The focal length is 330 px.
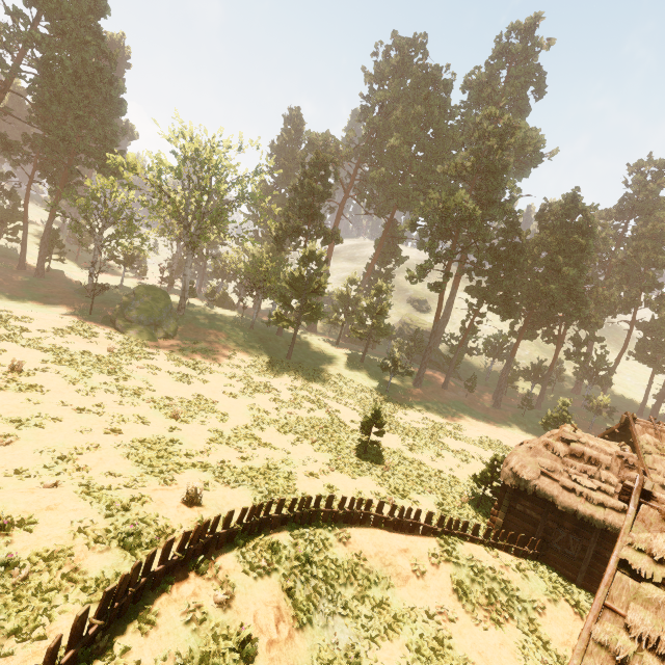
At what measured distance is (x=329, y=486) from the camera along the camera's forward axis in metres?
17.0

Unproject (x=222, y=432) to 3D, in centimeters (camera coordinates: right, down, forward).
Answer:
(-652, 597, 1978)

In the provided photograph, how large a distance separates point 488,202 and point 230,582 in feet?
150

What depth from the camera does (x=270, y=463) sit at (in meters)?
17.7

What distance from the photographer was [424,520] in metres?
16.6

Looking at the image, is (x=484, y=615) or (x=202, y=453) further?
(x=202, y=453)

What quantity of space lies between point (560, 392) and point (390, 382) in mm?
40258

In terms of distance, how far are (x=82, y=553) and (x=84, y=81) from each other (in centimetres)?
5037

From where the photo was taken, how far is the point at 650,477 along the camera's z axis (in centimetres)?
1980

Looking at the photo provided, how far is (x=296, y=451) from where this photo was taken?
20156 millimetres

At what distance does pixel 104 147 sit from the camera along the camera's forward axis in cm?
4106

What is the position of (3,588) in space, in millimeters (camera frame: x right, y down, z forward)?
(-6962, 5422, 7039)

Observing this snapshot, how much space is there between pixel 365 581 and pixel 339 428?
12904 millimetres

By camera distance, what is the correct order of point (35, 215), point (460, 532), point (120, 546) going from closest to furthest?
point (120, 546) → point (460, 532) → point (35, 215)

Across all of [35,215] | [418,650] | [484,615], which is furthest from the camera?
[35,215]

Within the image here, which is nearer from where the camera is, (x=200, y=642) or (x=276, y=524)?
(x=200, y=642)

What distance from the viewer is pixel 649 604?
7695mm

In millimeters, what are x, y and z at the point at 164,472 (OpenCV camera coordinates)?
(-6951, 5789, 13773)

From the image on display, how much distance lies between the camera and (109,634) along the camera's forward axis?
699 centimetres

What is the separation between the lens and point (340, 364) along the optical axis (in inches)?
1716

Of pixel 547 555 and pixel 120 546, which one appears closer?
pixel 120 546

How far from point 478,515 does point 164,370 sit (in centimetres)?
2456

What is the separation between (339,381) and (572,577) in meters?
25.6
